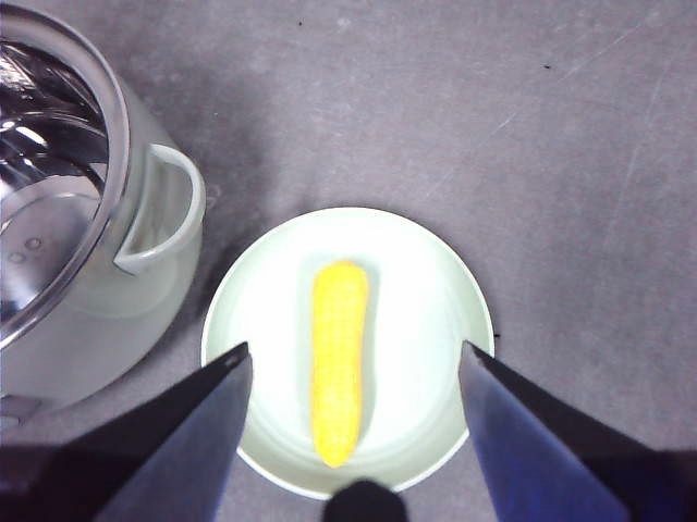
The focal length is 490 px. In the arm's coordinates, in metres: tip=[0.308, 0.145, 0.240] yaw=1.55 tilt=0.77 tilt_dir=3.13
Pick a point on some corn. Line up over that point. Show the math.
Corn: at (340, 293)
Where the gripper would land: (355, 416)
Error right in the image ≈ -0.012 m
Error up in the image ≈ 0.078 m
Image right, in the arm's axes = (cos(yaw), sin(yaw)) = (cos(1.55), sin(1.55)) = (0.021, 1.000)
Image up, in the arm's axes = (-sin(yaw), cos(yaw)) = (-1.000, 0.021)
Move = error right × image right + error up × image up = -0.012 × (0.021, 1.000) + 0.078 × (-1.000, 0.021) = (-0.078, -0.010) m
New position = tip + move = (0.308, 0.145) + (-0.078, -0.010) = (0.230, 0.135) m
Length of the move = √((-0.078)² + (-0.010)²) = 0.079 m
Lined up to begin with (within 0.02 m)? 0.079 ≥ 0.02, so no
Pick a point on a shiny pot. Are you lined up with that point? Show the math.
Shiny pot: at (102, 203)
Where the gripper would land: (355, 416)
Error right in the image ≈ -0.128 m
Error up in the image ≈ 0.091 m
Image right, in the arm's axes = (cos(yaw), sin(yaw)) = (cos(1.55), sin(1.55)) = (0.021, 1.000)
Image up, in the arm's axes = (-sin(yaw), cos(yaw)) = (-1.000, 0.021)
Move = error right × image right + error up × image up = -0.128 × (0.021, 1.000) + 0.091 × (-1.000, 0.021) = (-0.094, -0.126) m
New position = tip + move = (0.308, 0.145) + (-0.094, -0.126) = (0.214, 0.019) m
Length of the move = √((-0.094)² + (-0.126)²) = 0.157 m
Lined up (within 0.02 m)? 0.157 ≥ 0.02, so no
